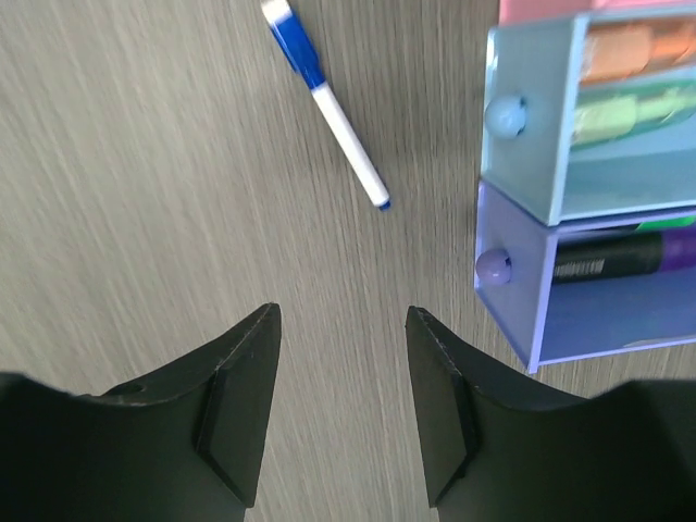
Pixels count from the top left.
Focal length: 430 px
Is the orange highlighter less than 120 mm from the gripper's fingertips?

No.

